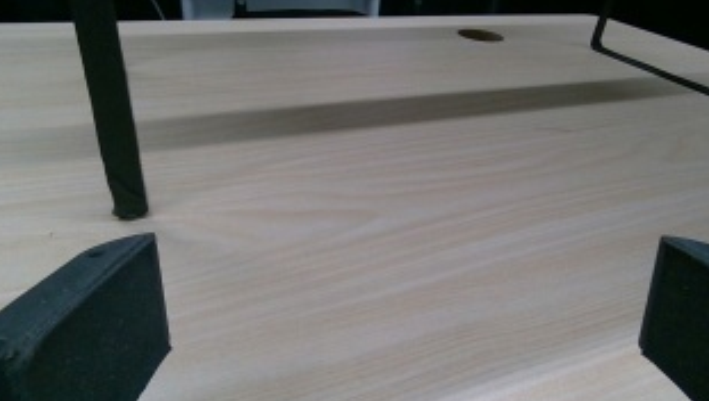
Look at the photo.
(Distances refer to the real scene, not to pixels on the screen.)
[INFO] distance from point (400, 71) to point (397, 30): 5.5 inches.
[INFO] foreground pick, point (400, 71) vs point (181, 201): Point (181, 201).
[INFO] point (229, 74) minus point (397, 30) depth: -6.2 inches.
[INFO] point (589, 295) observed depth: 7.2 inches.
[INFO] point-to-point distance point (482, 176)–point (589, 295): 3.6 inches.
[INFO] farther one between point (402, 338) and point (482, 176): Point (482, 176).
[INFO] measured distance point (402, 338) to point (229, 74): 10.4 inches.
